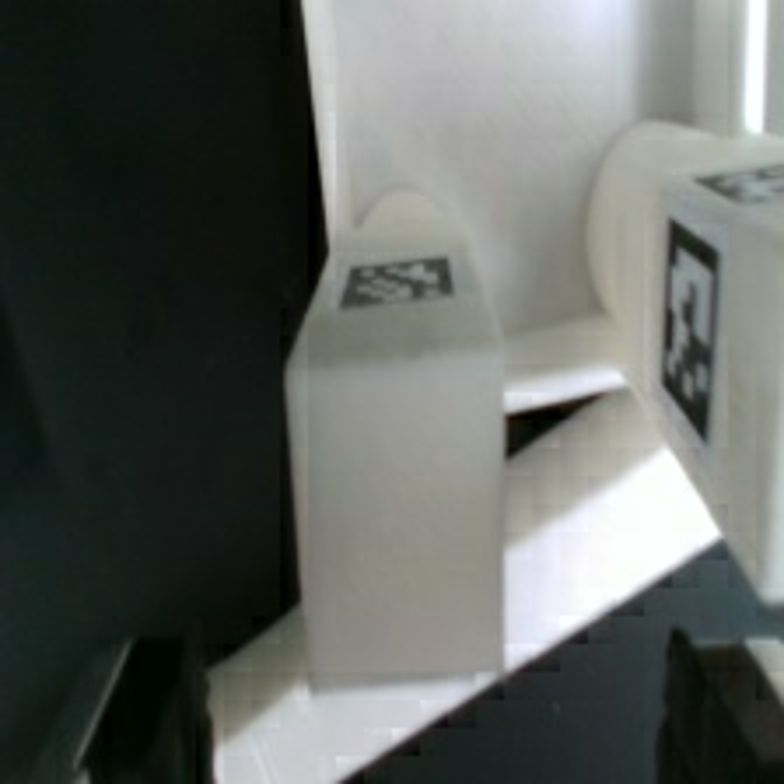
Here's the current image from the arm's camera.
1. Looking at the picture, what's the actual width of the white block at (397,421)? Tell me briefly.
2.9 centimetres, roughly.
